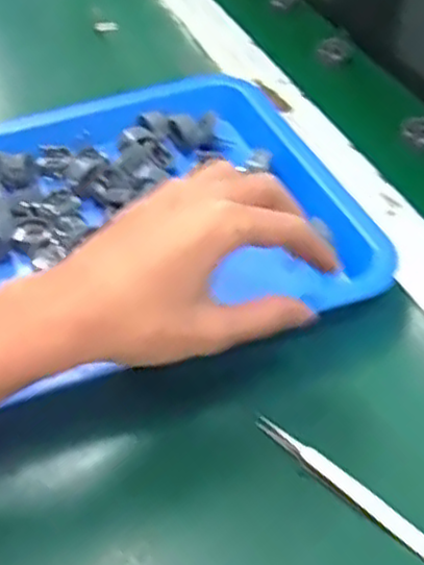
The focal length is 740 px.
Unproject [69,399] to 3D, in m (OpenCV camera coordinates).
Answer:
(-0.083, 0.068, 0.428)

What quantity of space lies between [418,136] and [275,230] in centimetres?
30.2

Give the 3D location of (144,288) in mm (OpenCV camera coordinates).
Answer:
(-30, 2, 324)

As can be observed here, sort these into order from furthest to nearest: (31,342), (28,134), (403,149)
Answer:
(403,149)
(28,134)
(31,342)

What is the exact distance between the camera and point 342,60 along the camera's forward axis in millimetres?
687

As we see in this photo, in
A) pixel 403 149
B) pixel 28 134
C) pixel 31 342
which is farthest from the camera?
pixel 403 149

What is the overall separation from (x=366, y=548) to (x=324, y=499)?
0.029 m

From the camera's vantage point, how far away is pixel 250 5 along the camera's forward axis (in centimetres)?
81.4

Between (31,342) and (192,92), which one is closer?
(31,342)

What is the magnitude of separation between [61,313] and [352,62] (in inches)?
18.17

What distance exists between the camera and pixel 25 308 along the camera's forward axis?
323mm

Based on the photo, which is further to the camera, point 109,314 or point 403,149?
point 403,149

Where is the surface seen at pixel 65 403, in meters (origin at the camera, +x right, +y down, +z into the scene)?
(-0.085, 0.070, 0.426)

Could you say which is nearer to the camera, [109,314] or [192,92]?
[109,314]

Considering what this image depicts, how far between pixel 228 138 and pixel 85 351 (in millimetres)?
287

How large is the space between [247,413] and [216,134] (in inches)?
9.25

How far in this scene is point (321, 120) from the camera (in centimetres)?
62.5

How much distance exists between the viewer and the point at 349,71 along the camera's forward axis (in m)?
0.681

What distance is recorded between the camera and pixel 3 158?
54.0cm

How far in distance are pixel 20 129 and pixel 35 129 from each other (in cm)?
1.2

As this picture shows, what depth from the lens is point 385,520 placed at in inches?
14.66

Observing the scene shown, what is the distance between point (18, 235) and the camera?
50.6cm

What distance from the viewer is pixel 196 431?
0.414 metres
